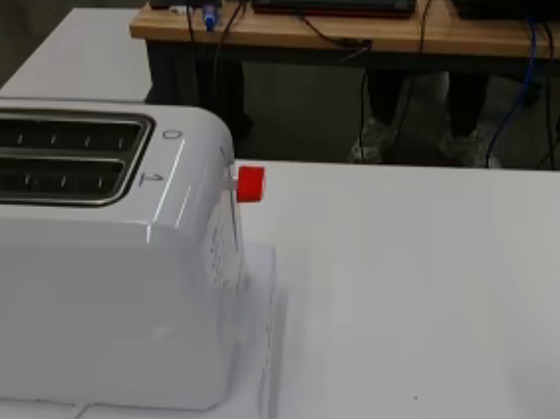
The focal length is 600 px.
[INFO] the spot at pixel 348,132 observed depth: 214.7 cm.
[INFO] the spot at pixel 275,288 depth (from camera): 61.4 cm.
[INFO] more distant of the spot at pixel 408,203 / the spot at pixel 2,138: The spot at pixel 408,203.
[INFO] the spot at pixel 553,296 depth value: 61.0 cm.
